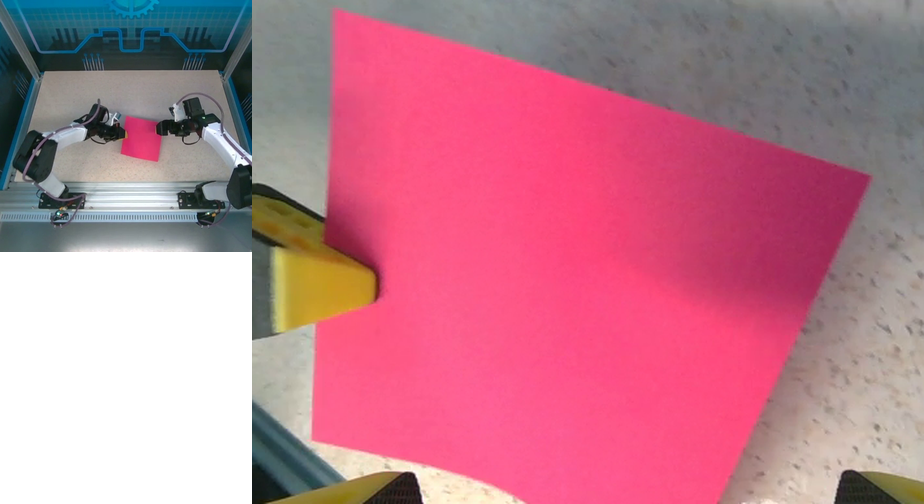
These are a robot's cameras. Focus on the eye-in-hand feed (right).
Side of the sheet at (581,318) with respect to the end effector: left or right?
I'd say left.
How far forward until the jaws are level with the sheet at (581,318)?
Still 10.8 centimeters.
